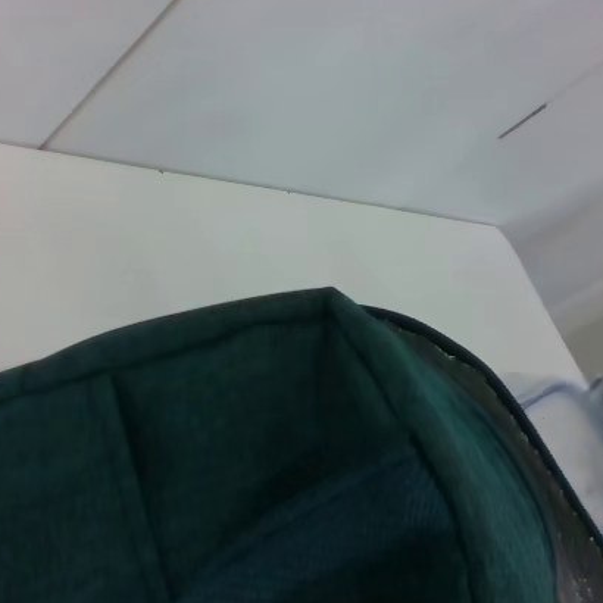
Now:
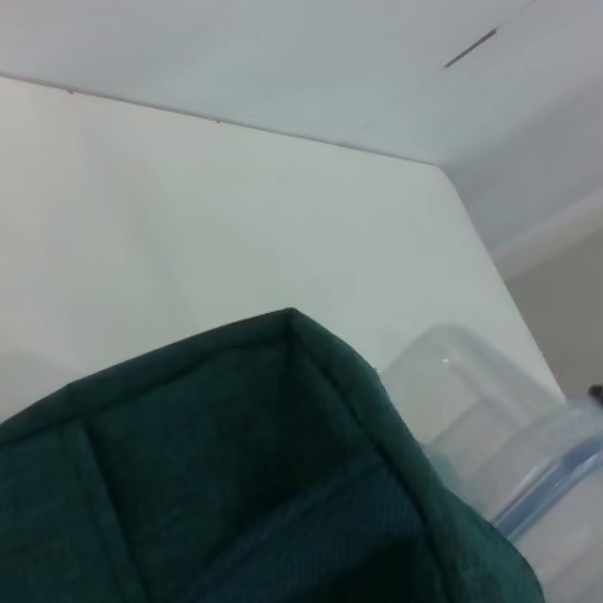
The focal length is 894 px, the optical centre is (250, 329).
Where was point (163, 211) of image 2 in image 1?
[240, 274]
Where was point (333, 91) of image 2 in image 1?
[393, 163]
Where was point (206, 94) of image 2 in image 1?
[278, 169]
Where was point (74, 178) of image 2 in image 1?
[163, 247]
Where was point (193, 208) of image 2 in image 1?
[266, 270]
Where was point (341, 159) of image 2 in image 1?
[402, 223]
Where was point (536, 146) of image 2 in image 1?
[592, 206]
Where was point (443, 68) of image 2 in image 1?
[497, 139]
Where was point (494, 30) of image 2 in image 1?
[544, 105]
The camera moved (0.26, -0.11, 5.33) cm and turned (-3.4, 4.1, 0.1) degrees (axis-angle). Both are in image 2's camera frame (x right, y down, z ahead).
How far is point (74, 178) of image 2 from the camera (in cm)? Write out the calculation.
Same point in image 1: (163, 247)
Lens distortion: small
Without the rotation = (163, 247) rotated by (3.4, -4.1, -0.1) degrees = (97, 192)
Shift in x = 97 - 74 = 23 px
Pixels from centre = 97 - 250 = -153 px
Depth = (focal length * move right - pixels from centre * move ahead) / shift = (894 * 0.26 - (-153) * 5.33) / 23 = (232.44 - (-815.49)) / 23 = 1047.93 / 23 = 45.6 cm
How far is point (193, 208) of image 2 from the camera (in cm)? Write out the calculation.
Same point in image 1: (266, 270)
Lens distortion: small
Without the rotation = (266, 270) rotated by (3.4, -4.1, -0.1) degrees = (202, 216)
Shift in x = 202 - 193 = 9 px, too small to triangulate
Depth ~ 53.0 cm
